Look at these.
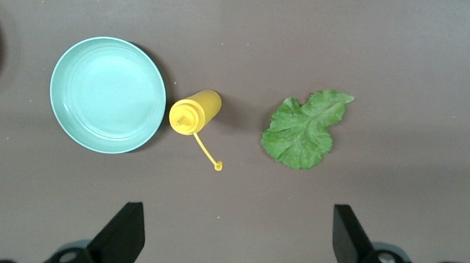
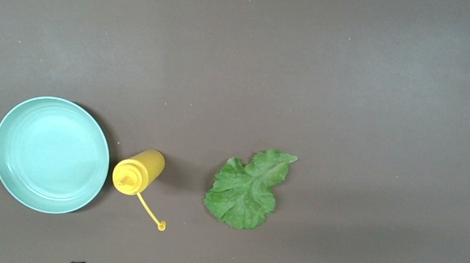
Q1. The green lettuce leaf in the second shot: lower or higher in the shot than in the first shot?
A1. lower

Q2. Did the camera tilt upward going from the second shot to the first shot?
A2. no

